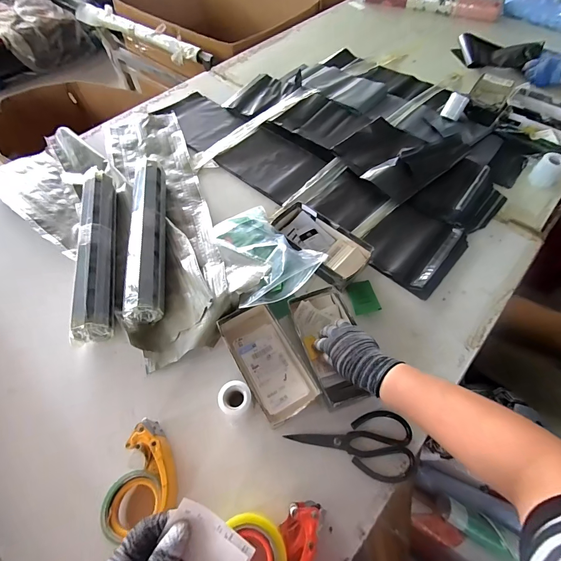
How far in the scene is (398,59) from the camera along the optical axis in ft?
4.226

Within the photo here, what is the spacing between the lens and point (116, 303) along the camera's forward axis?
67.8 cm

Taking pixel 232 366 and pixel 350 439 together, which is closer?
pixel 350 439

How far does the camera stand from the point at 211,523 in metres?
0.330

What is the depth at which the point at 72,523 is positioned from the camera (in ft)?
1.541

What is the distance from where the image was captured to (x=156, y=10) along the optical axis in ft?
6.871

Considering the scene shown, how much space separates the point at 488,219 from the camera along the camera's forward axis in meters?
0.839

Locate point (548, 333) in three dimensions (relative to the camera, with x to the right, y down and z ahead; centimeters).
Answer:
(87.4, 17.2, 104.2)

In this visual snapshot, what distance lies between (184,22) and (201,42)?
105.7 cm

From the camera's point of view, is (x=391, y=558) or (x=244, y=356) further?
(x=391, y=558)

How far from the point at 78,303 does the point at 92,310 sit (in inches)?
1.07

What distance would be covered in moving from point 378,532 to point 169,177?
107.8 centimetres

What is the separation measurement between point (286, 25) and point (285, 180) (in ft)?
3.504

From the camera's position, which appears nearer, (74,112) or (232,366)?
(232,366)

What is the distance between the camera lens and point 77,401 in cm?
57.9

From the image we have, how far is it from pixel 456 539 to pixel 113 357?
88.7cm

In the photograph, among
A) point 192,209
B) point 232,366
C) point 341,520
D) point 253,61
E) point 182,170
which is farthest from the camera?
point 253,61

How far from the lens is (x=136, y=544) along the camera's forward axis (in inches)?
12.37

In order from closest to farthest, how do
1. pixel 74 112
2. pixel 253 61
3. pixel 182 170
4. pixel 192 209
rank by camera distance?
pixel 192 209 < pixel 182 170 < pixel 253 61 < pixel 74 112

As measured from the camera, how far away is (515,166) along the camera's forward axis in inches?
37.07

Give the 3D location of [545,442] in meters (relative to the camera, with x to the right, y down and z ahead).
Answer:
(0.270, 0.165, 0.326)

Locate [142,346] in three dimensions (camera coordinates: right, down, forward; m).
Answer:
(-0.273, 0.132, 0.634)

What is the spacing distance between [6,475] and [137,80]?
88.68 inches
